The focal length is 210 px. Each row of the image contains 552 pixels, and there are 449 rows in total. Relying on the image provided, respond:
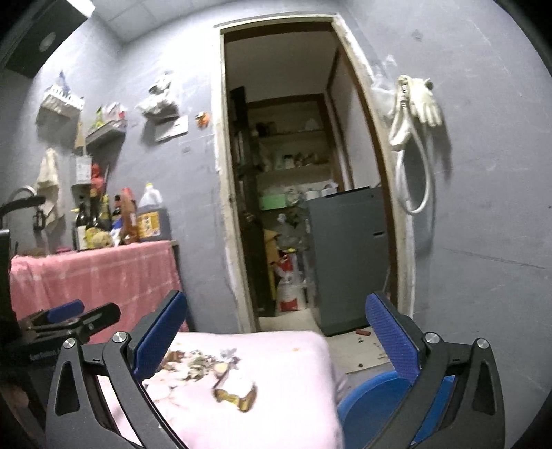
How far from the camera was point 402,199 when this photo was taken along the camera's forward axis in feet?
2.151

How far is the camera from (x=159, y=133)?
81.1 cm

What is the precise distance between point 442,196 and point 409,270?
13.62 inches

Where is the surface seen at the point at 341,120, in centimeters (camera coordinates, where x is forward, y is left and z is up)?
(173.7, -63.8, 103.3)

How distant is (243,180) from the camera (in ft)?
5.459

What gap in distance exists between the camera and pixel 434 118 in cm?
48.0

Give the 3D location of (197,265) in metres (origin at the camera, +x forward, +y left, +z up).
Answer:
(0.825, 0.313, -0.147)

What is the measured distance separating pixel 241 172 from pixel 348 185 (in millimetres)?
1012

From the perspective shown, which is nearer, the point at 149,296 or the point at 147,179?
the point at 149,296

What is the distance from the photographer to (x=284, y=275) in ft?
5.622

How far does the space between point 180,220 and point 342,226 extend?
2.761 ft

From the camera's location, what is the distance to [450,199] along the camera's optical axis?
568 mm

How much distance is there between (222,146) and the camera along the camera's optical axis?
0.817m

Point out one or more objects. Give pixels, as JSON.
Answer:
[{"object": "blue basin", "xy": [373, 403]}]

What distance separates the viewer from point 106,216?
0.749 metres

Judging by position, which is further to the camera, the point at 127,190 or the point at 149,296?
the point at 127,190

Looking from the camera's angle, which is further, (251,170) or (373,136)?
(251,170)

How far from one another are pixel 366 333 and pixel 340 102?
1.869 metres
